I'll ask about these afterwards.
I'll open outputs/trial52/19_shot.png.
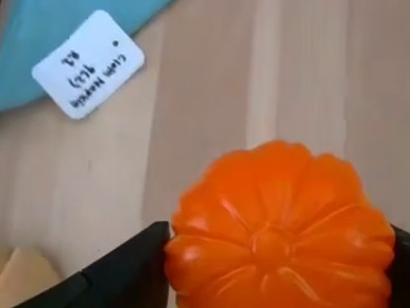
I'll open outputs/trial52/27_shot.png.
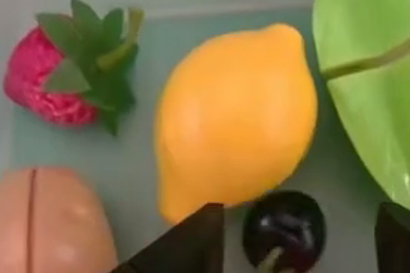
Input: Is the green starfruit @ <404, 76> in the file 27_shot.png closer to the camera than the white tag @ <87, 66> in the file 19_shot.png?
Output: Yes.
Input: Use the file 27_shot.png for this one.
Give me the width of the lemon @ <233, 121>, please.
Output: Roughly 4.5 centimetres.
